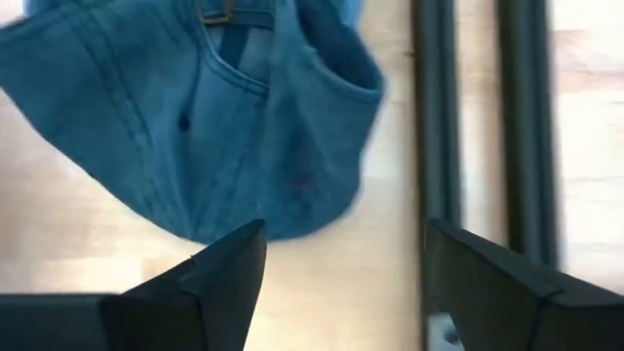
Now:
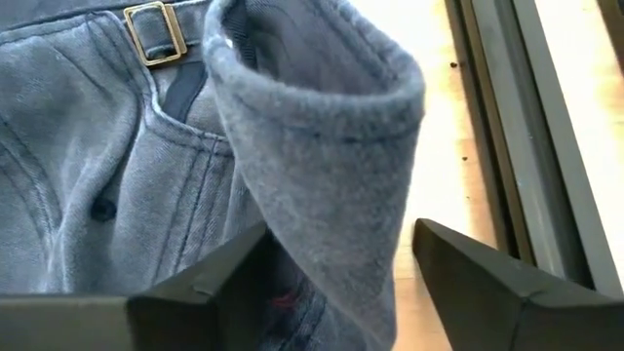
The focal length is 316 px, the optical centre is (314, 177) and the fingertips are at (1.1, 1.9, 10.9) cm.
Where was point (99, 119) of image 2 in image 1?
[172, 58]
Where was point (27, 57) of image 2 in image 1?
[130, 10]
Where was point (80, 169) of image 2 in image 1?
[162, 93]
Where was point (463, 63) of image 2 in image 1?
[412, 54]
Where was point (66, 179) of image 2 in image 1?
[151, 99]
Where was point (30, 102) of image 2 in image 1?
[129, 42]
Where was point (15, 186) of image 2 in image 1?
[111, 100]
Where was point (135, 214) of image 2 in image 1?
[206, 127]
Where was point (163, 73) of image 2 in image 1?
[213, 29]
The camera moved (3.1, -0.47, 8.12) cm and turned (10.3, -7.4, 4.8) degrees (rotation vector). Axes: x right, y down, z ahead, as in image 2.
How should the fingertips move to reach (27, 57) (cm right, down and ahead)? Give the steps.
Match in image 1: (130, 10)
Lens distortion: small
Without the rotation = (130, 10) rotated by (-10.3, 7.4, -4.8) degrees = (182, 97)
Shift in x = 182 - 27 = 155 px
Pixels from centre = 182 - 314 = -132 px
Depth = (focal length · move right - pixels from centre · move ahead) / shift = (316 · 3.1 - (-132) · 8.12) / 155 = (979.6 - (-1071.84)) / 155 = 2051.44 / 155 = 13.2 cm
Right of the camera ≈ -12.2 cm
Down from the camera ≈ -5.1 cm
From the fingertips = (right, down, depth) - fingertips = (-12.2, -5.1, 13.2) - (1.1, 1.9, 10.9) = (-13.3, -7.0, 2.3) cm
Between the fingers? no
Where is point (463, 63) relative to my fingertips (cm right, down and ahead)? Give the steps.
Match in image 1: (412, 54)
Lens distortion: small
Without the rotation = (412, 54) rotated by (-10.3, 7.4, -4.8) degrees = (444, 102)
Shift in y = 102 - 63 = 39 px
Pixels from centre = 102 - 177 = -75 px
Depth = (focal length · move down - pixels from centre · move ahead) / shift = (316 · (-0.47) - (-75) · 8.12) / 39 = (-148.52 - (-609)) / 39 = 460.48 / 39 = 11.8 cm
Right of the camera = (x - centre x) · depth / focal length = (463 - 314) · 11.8 / 316 = 5.6 cm
Down from the camera = (y - centre y) · depth / focal length = (63 - 177) · 11.8 / 316 = -4.3 cm
From the fingertips = (right, down, depth) - fingertips = (5.6, -4.3, 11.8) - (1.1, 1.9, 10.9) = (4.5, -6.2, 0.9) cm
Between the fingers? no
